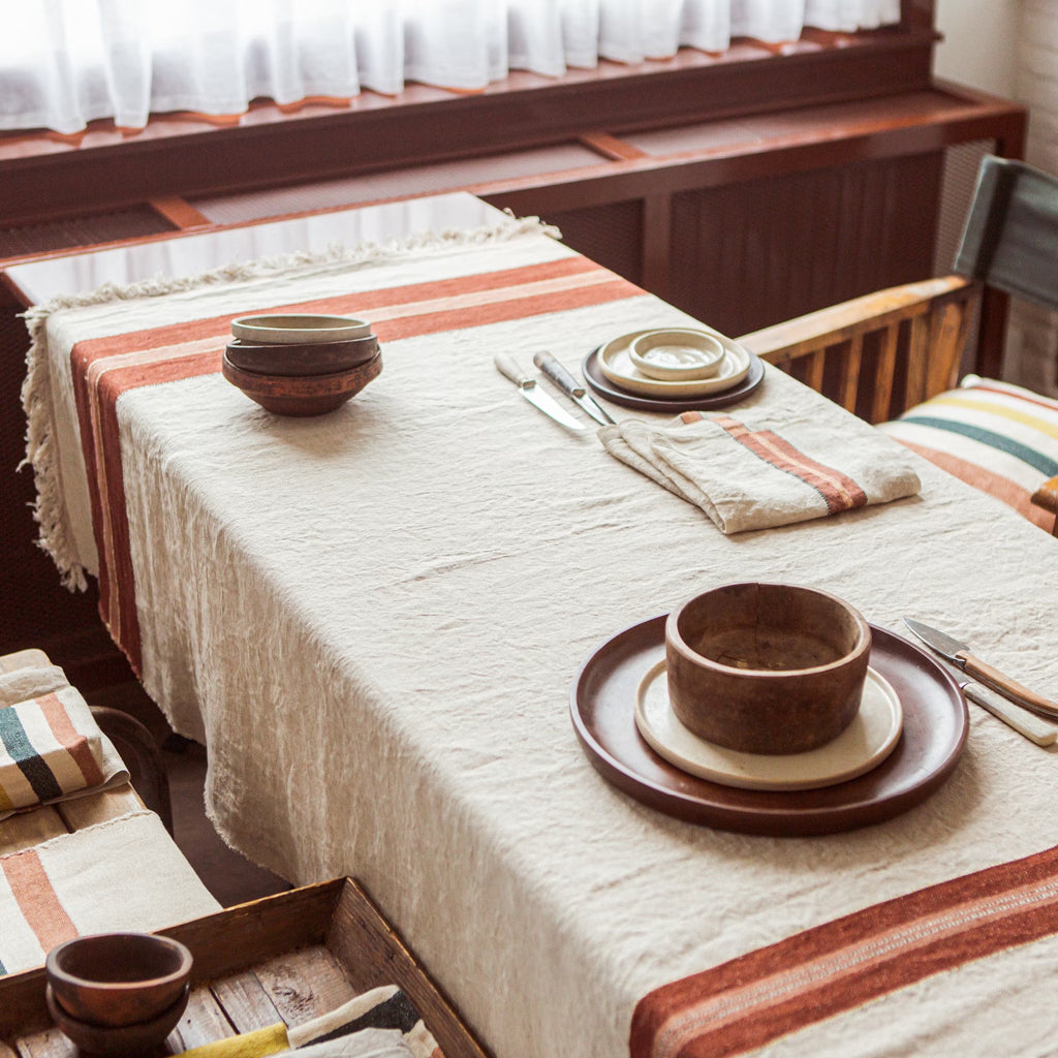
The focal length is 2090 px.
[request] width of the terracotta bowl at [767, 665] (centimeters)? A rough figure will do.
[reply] 14 cm
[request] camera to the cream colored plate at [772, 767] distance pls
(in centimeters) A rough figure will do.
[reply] 151 cm
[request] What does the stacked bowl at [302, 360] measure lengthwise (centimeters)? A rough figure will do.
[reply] 15 cm
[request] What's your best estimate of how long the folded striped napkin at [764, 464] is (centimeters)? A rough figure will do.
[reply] 29 cm
